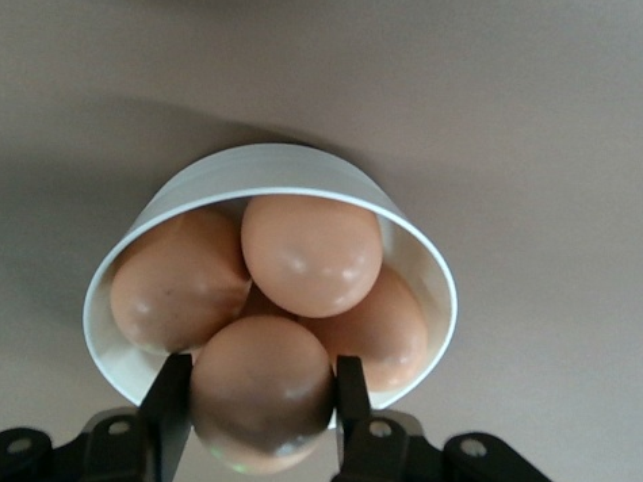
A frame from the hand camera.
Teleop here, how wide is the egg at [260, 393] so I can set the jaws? 36 mm.
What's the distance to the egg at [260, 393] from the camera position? 131 mm.
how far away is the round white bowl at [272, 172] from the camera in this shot 150 mm.
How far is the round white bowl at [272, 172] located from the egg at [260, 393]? 59 mm.
